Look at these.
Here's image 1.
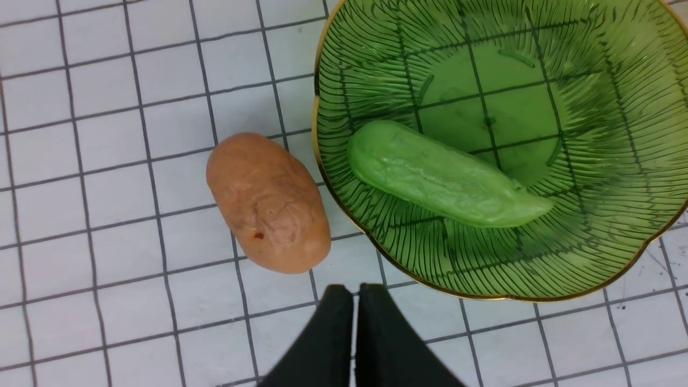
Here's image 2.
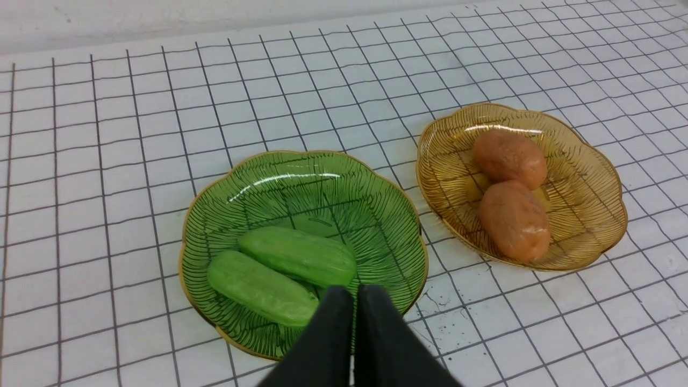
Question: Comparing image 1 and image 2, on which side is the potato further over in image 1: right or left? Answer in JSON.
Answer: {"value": "left"}

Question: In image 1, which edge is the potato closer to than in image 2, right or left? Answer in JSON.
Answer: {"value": "left"}

